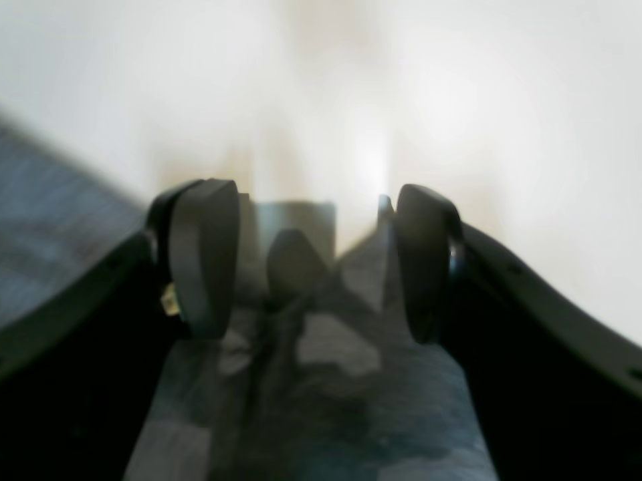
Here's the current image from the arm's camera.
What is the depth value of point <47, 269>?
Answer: 0.127 meters.
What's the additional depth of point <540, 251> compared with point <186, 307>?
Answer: 0.055 meters.
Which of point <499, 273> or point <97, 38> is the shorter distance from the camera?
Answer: Point <499, 273>.
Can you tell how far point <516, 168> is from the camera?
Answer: 0.136 meters.
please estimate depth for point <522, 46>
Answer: 0.131 meters.
